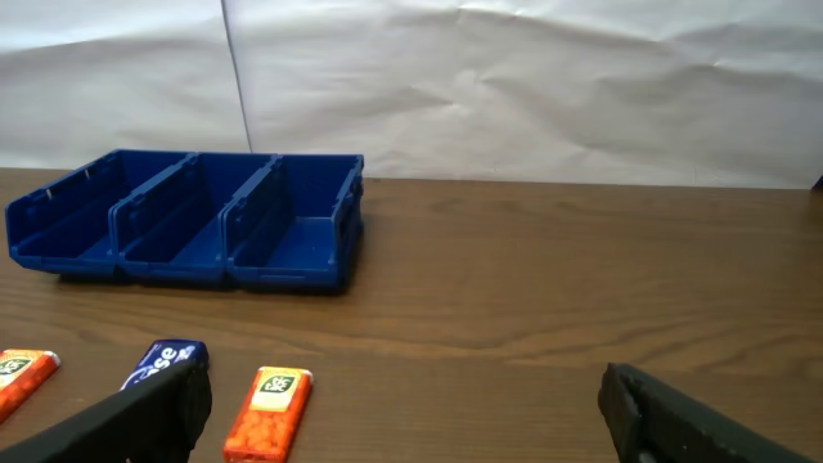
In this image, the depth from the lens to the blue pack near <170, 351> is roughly thirty centimetres.
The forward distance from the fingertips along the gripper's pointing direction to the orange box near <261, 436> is nine centimetres.
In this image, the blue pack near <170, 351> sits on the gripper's left.
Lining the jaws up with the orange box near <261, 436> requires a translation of nine centimetres left and fifteen centimetres down.
